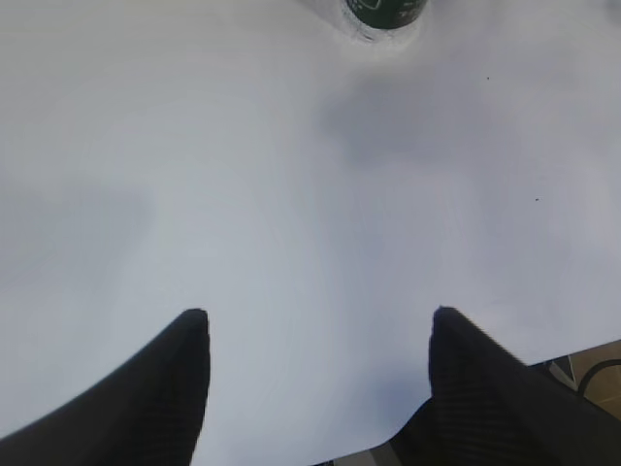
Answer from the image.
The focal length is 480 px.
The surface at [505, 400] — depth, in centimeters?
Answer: 7.8 cm
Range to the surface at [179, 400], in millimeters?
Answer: 97 mm
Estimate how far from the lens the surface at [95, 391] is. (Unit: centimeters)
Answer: 8.2 cm
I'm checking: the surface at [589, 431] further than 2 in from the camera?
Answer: yes
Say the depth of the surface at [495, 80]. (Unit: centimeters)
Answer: 37.1 cm
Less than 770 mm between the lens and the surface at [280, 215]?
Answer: yes
